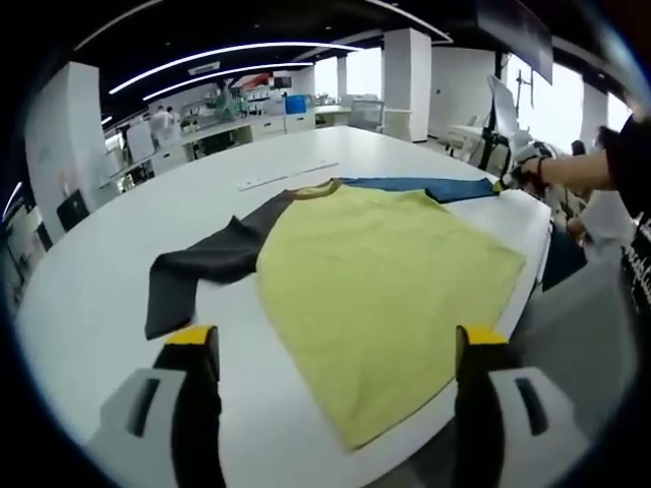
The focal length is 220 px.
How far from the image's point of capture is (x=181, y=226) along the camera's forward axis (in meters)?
0.383

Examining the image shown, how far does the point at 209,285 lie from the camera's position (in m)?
0.261

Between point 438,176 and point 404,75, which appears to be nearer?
point 438,176

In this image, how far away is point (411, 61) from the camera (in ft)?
9.568

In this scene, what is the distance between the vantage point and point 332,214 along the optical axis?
0.383 m

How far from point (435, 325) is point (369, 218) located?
218mm

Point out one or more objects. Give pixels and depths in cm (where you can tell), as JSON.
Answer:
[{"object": "thin pale strip", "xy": [285, 175], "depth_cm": 55.5}, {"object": "white table", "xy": [92, 264]}]

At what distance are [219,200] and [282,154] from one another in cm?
35.8

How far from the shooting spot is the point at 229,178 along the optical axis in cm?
58.0

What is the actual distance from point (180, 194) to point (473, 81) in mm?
5310

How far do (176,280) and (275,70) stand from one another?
7603mm

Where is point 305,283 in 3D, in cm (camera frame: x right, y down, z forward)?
(-3.6, 5.6, 26.3)

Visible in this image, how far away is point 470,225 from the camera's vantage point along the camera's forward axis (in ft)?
1.155

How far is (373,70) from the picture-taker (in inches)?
170.68

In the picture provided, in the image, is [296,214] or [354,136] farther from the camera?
[354,136]

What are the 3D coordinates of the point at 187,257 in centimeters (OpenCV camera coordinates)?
(-23.1, 3.0, 27.9)

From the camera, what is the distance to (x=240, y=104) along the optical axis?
456.7 centimetres

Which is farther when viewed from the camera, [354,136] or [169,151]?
[169,151]
